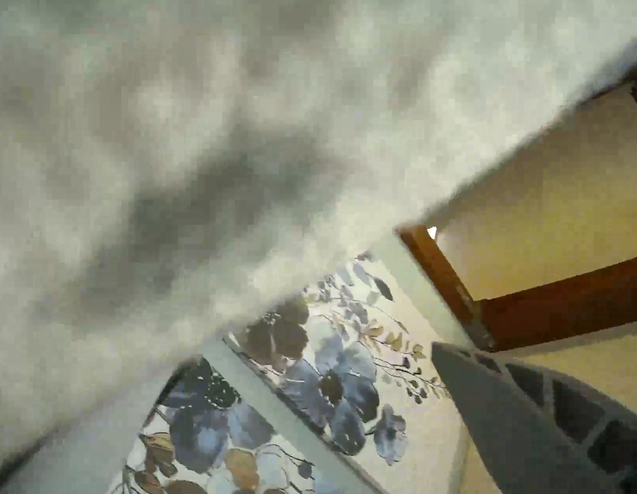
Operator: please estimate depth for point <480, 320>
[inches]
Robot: roughly 86.9 in
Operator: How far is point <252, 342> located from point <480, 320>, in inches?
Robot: roughly 62.1 in
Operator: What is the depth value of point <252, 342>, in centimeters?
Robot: roughly 113.1 cm
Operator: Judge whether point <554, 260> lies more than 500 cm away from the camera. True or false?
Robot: false
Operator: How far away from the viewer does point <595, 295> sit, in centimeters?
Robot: roughly 177.9 cm
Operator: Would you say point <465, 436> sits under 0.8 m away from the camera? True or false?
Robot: false
